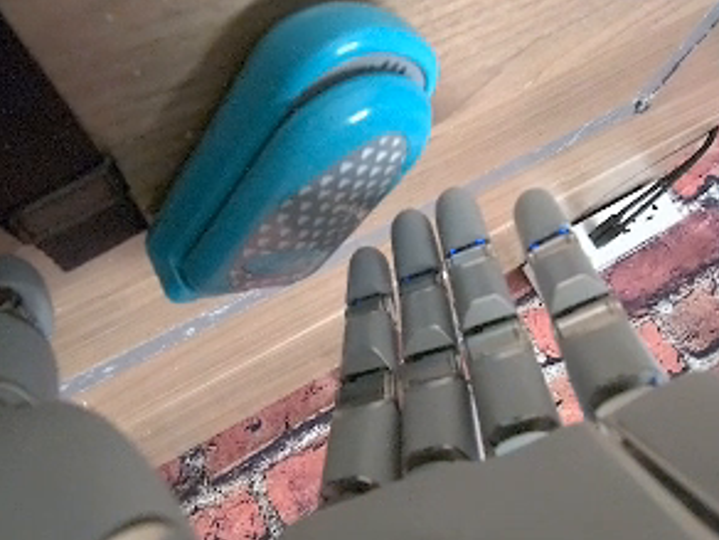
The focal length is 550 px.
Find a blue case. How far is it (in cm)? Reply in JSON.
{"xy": [294, 159], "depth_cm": 12.0}
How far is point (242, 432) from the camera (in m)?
0.499
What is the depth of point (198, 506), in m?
0.476
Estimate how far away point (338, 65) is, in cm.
11.4
